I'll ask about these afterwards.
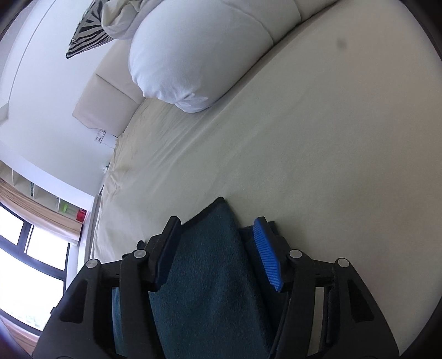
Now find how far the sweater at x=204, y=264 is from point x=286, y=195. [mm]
114 millimeters

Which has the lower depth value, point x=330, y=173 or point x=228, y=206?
Point x=330, y=173

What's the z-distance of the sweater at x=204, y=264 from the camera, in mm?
173 millimeters

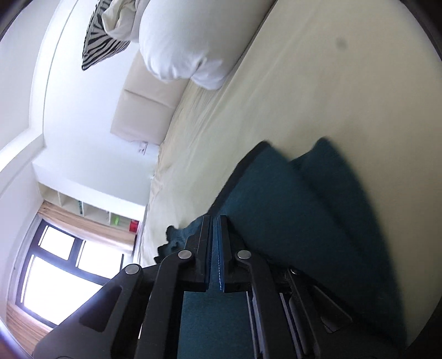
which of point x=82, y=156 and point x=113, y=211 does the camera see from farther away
Point x=113, y=211

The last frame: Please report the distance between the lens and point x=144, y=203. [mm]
2071 millimeters

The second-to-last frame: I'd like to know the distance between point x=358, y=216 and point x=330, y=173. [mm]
46 millimeters

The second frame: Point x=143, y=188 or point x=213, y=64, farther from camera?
Point x=143, y=188

